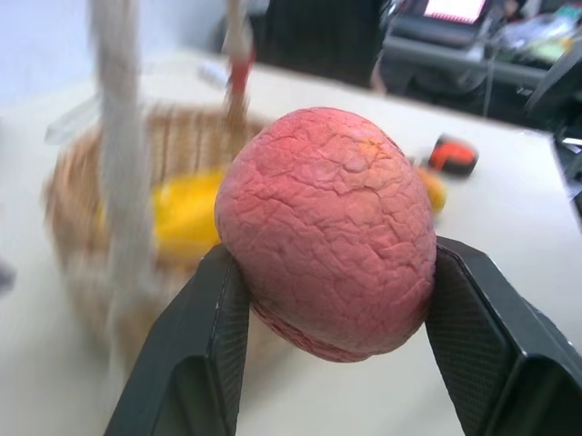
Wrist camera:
From the camera's viewpoint, does the peach sit closer or farther than the orange-and-black tape measure?
=> closer
The orange-and-black tape measure doesn't move. Which way, right or left, does the peach need to travel in the image to reach it?
=> right
can you tell me if the peach is down or up from the orange-and-black tape measure in the picture?
=> down
Is the peach slimmer than 1 inch?
=> No
